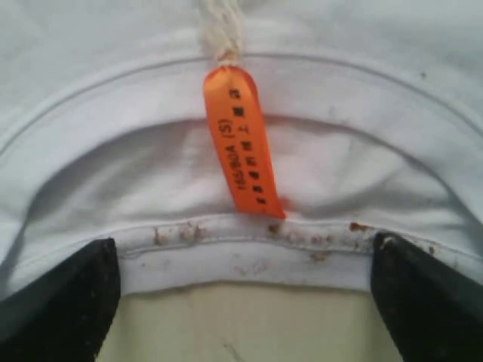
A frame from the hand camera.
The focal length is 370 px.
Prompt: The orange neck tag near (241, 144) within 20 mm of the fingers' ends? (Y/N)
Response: N

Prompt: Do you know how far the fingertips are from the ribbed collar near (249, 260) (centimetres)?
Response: 0.5 cm

